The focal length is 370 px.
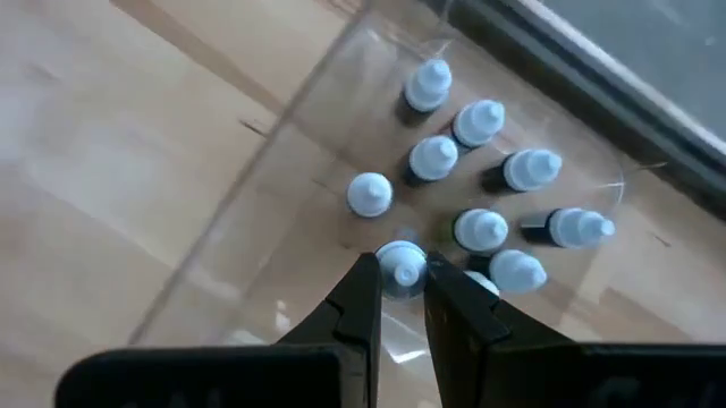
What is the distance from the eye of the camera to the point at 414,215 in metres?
0.190

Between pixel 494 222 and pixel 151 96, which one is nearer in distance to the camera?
pixel 494 222

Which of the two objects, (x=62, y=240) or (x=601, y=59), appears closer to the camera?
(x=62, y=240)

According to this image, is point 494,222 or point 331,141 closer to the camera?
point 494,222

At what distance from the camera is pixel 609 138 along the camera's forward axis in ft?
0.670

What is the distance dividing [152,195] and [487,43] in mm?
186

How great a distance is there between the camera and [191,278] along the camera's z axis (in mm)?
174

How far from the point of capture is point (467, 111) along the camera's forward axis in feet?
0.514

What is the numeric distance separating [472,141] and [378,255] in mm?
84

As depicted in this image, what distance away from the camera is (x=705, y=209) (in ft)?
0.708

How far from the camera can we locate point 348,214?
7.31 inches

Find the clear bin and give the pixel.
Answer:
(285, 183)

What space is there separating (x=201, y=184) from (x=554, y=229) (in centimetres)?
16.7

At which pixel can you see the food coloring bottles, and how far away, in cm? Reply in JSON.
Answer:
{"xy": [482, 228], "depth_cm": 15.4}

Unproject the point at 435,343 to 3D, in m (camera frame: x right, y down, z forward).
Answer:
(0.015, 0.033, 0.087)

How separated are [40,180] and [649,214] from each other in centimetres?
31.7

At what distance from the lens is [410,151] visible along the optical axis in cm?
19.1

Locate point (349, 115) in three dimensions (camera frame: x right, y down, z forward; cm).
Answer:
(-1.0, -4.6, 18.8)

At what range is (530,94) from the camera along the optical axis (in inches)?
7.88
